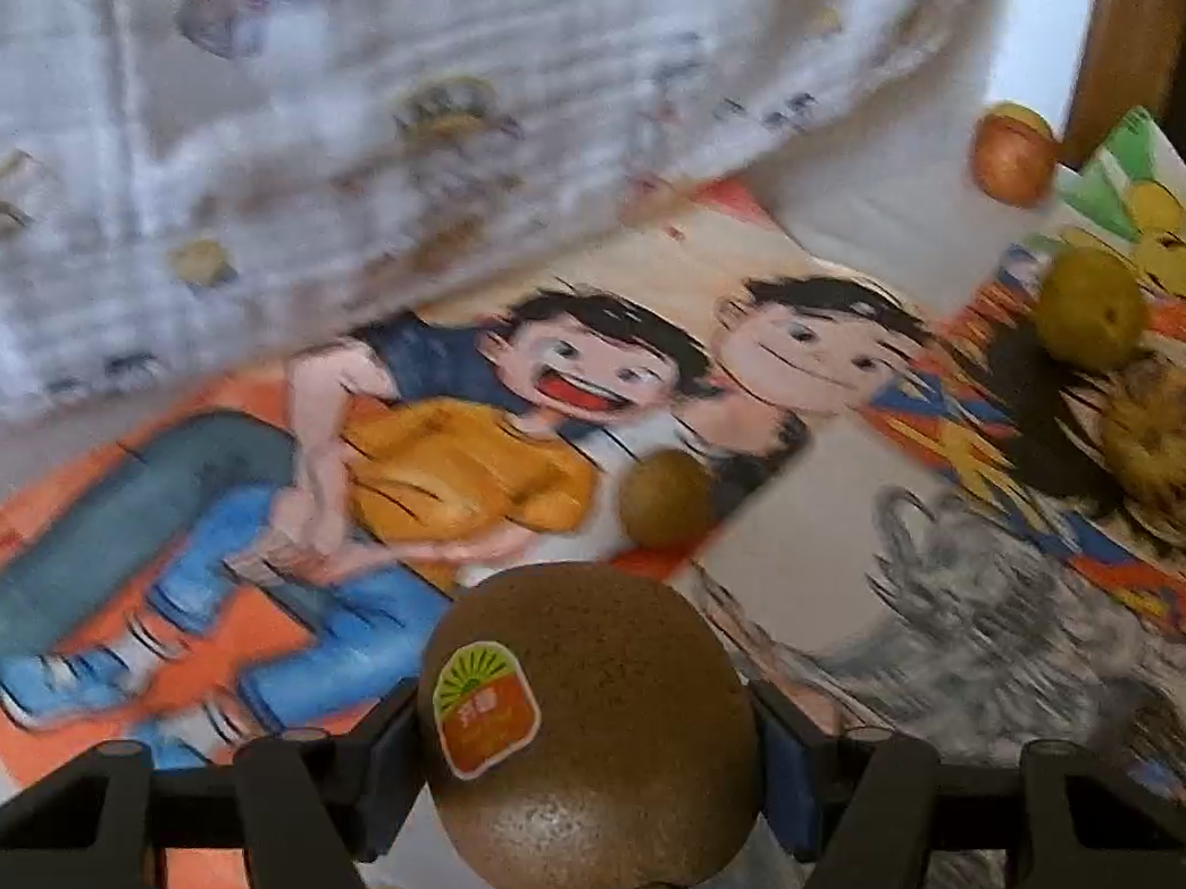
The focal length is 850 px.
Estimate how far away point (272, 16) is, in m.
0.170
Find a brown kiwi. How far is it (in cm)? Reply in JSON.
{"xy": [632, 794], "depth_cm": 11.0}
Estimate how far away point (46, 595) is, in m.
0.184
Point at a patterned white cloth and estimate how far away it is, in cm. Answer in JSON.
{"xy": [95, 45], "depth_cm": 14.5}
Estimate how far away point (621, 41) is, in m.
0.250
